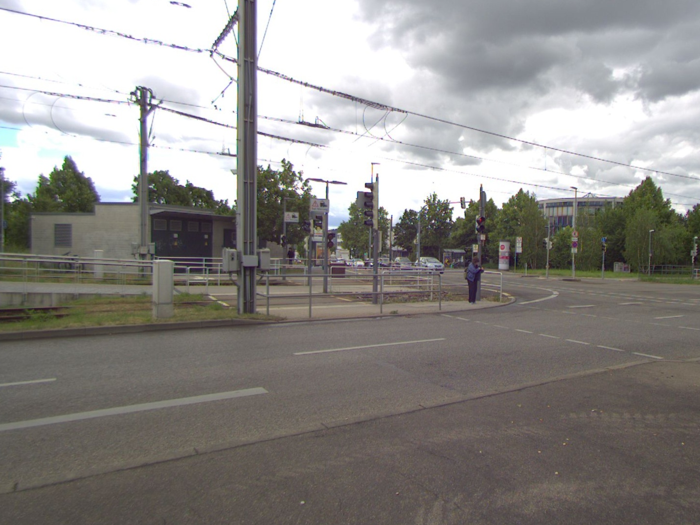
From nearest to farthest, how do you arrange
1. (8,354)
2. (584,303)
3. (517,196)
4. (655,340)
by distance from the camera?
1. (8,354)
2. (655,340)
3. (584,303)
4. (517,196)

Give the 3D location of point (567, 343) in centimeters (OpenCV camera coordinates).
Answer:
(377, 135, 803)

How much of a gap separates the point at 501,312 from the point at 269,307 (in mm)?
6033

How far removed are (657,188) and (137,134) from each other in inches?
2536

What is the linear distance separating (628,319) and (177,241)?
84.7 feet

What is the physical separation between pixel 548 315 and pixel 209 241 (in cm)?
2556

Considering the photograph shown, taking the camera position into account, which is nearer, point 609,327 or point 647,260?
point 609,327

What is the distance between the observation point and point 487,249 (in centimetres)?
7512

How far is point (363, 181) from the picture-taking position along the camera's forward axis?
14860mm

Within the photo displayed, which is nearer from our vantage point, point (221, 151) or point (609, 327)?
point (609, 327)

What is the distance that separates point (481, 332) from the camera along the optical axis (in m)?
9.14

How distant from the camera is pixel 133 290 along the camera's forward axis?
15823mm

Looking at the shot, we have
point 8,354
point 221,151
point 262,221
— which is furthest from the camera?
point 262,221

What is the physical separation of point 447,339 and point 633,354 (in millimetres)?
2959

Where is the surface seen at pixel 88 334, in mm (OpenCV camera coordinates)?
(-4552, 1210, 8985)

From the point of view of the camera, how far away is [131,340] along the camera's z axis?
321 inches

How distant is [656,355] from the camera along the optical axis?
654 centimetres

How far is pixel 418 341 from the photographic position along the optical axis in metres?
8.23

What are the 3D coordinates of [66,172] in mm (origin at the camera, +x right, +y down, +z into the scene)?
(-23798, -7308, 43432)

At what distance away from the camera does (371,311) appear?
1199 centimetres

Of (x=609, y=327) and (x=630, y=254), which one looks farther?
(x=630, y=254)

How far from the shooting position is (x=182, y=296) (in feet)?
50.3

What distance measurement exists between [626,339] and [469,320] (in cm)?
330
